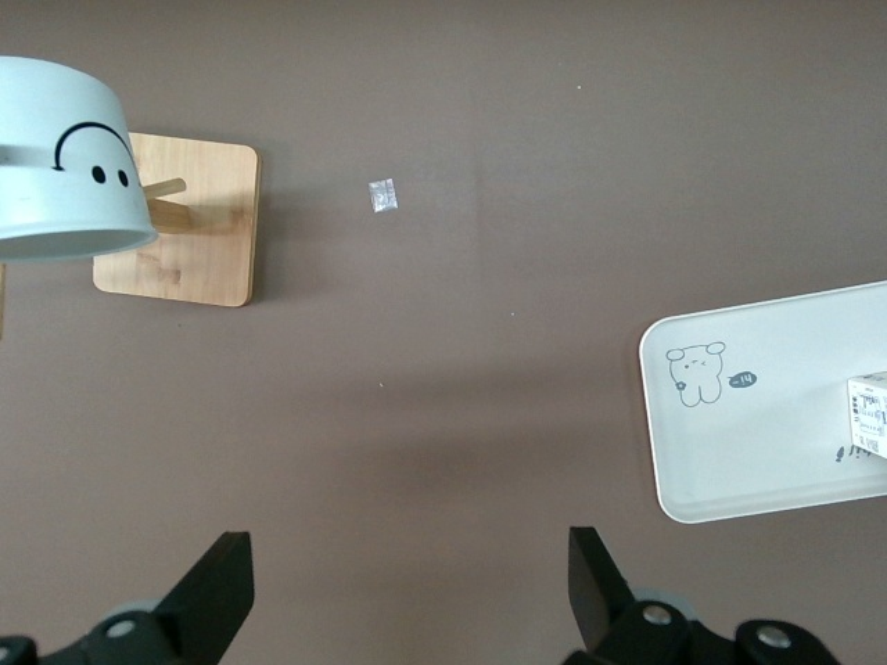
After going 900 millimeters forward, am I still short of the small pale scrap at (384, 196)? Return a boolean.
false
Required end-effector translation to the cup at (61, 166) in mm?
Approximately 181 millimeters left, 138 millimeters up and 111 millimeters forward.
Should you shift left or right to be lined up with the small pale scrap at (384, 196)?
For the small pale scrap at (384, 196), it's left.
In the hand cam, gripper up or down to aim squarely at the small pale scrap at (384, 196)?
Shift up, then it points at the small pale scrap at (384, 196).
